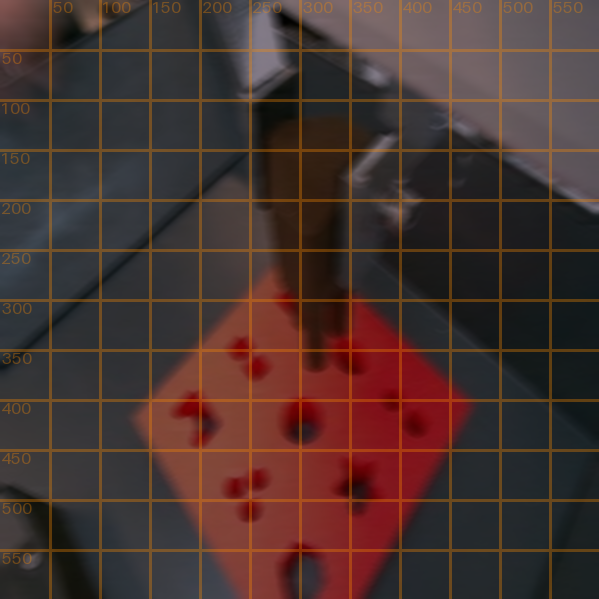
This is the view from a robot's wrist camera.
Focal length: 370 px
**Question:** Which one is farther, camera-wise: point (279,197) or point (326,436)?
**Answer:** point (326,436)

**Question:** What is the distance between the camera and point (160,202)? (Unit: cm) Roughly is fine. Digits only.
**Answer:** 52

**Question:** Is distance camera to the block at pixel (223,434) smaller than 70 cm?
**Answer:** yes

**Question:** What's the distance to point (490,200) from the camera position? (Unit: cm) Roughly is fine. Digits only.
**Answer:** 31

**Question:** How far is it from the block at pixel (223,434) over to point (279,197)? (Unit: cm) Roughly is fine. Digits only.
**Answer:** 25

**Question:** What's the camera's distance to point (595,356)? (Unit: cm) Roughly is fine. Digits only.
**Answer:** 31

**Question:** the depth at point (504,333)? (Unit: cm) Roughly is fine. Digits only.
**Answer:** 38

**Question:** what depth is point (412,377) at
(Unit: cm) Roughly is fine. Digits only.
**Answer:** 35

